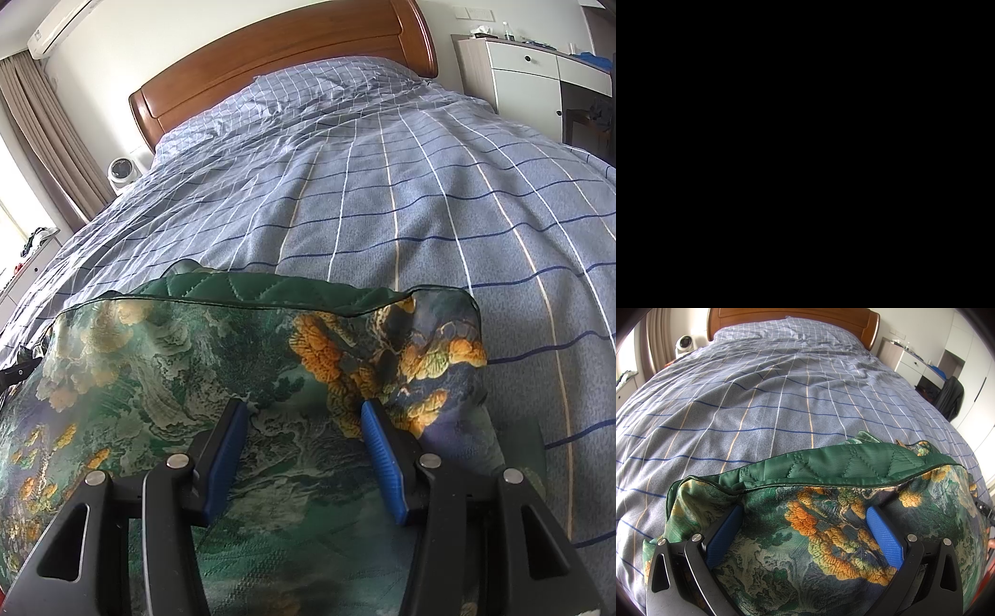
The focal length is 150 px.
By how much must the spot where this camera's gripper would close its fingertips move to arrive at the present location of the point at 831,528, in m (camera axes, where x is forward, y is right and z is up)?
(-0.031, 0.019, -0.011)

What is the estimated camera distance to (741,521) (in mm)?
104

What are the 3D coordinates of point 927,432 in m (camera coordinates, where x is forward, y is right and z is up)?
(0.277, 0.320, 0.085)

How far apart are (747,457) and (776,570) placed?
0.381ft

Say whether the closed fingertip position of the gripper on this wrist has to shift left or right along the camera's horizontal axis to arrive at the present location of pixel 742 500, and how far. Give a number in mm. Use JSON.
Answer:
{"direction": "left", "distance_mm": 51}

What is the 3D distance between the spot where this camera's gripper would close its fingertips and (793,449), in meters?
0.07

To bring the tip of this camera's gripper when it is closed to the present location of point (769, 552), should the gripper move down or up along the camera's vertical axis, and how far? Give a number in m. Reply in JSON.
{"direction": "down", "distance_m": 0.026}

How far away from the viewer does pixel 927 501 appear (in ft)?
0.37

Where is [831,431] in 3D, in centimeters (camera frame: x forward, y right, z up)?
(20.6, 3.8, 4.9)

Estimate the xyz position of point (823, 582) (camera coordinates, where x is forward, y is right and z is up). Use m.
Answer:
(0.073, 0.012, -0.077)

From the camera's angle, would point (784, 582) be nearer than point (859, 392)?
Yes

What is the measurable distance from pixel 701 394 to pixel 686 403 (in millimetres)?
33

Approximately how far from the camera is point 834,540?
93 mm

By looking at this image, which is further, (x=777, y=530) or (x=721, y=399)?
(x=721, y=399)

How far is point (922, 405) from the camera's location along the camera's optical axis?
15.30 inches

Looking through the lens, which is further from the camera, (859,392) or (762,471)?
(859,392)

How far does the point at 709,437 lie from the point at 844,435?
18.5cm

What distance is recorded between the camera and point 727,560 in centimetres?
7.5

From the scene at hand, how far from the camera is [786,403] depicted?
8.84 inches

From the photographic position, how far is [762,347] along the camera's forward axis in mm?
518

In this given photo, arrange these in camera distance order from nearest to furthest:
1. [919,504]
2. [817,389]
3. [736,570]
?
[736,570] < [919,504] < [817,389]

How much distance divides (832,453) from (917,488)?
0.10m

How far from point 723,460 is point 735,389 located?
0.14m

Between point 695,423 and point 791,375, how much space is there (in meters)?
0.22

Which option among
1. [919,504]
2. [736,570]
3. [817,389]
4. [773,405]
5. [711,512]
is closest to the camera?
[736,570]

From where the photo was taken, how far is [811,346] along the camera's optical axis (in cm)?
66.7

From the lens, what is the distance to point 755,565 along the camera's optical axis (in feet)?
0.26
